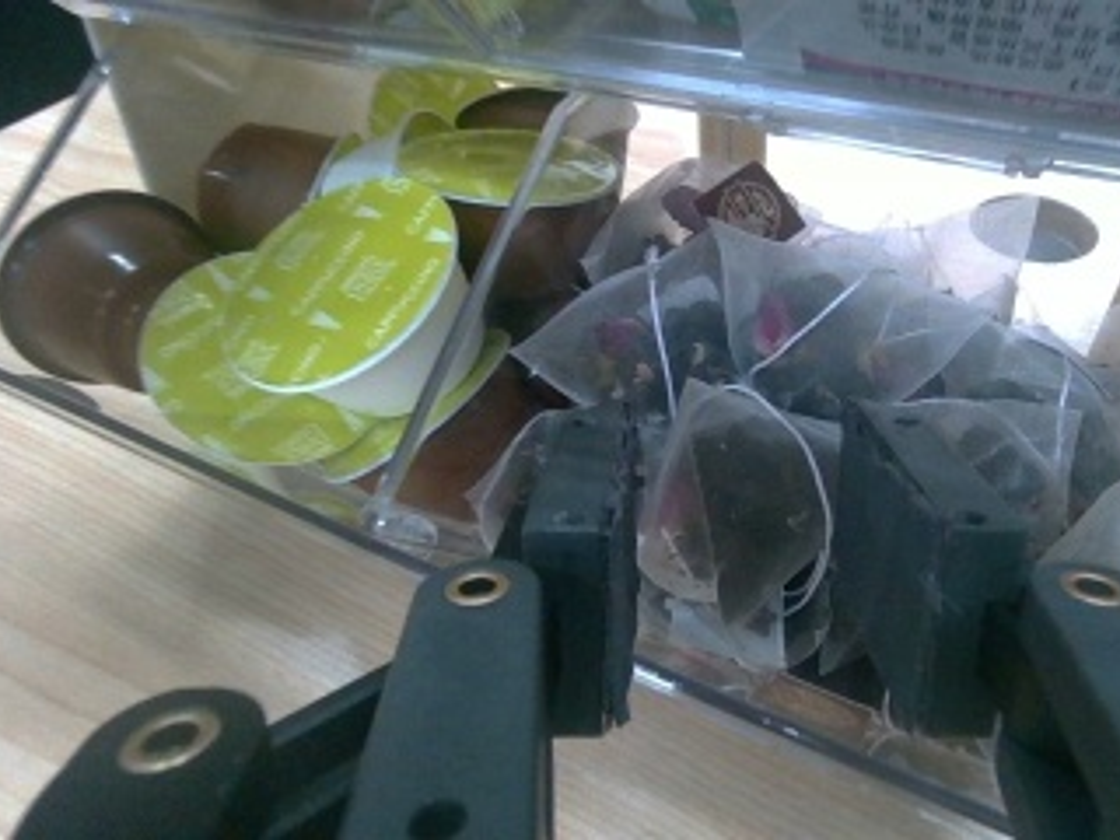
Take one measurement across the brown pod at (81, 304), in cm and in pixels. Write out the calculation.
Actual span ≈ 4.8 cm
Edges: (47, 367), (140, 195)
Span in pixels = √((140 - 47)² + (367 - 195)²) = 196 px
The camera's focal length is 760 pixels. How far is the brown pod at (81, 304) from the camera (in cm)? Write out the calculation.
Depth = focal length · actual span / span in pixels = 760 · 4.8 / 196 = 18.6 cm
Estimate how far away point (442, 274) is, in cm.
14.5
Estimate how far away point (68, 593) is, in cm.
21.6
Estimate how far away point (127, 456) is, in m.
0.251
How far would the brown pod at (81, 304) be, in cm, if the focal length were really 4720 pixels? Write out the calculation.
Depth = focal length · actual span / span in pixels = 4720 · 4.8 / 196 = 115.6 cm
